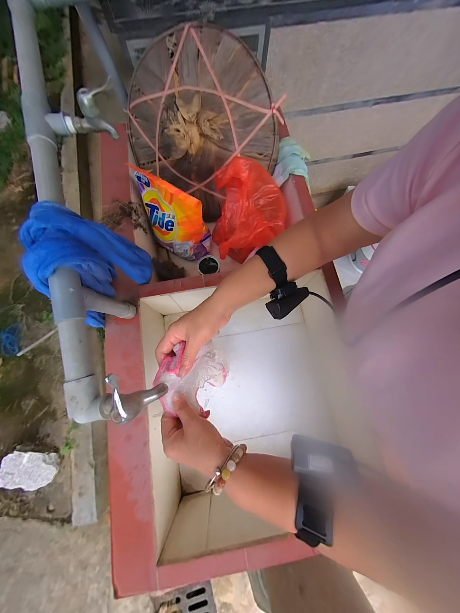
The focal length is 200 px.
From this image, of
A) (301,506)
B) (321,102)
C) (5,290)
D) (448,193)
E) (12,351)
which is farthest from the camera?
(5,290)

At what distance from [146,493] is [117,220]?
62.8 cm

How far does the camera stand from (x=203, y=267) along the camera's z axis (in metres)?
0.65

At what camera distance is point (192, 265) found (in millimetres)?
702

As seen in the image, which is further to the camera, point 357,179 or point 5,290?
point 5,290

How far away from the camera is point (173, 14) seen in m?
0.51

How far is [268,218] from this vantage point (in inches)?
21.64

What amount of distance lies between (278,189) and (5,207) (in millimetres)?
2201

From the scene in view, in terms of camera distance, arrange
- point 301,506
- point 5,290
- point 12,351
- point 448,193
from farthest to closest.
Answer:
point 5,290 > point 12,351 > point 301,506 > point 448,193

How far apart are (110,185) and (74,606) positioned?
6.045ft

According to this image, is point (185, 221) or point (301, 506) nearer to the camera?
point (301, 506)

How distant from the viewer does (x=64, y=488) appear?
1026 millimetres

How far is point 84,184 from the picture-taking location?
5.418ft

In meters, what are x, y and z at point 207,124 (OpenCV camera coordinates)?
(-0.054, -0.425, 0.472)

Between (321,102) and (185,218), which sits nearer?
(185,218)

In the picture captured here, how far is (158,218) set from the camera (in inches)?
24.08

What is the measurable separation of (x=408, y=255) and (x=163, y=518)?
594 millimetres

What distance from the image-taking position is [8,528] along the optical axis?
37.27 inches

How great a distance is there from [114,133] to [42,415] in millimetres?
1476

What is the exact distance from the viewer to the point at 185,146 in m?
0.50

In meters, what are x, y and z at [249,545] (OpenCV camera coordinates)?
(0.037, 0.452, 0.383)

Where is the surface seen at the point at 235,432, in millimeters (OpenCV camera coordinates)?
(15, 347, 559)

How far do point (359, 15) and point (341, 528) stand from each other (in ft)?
3.74
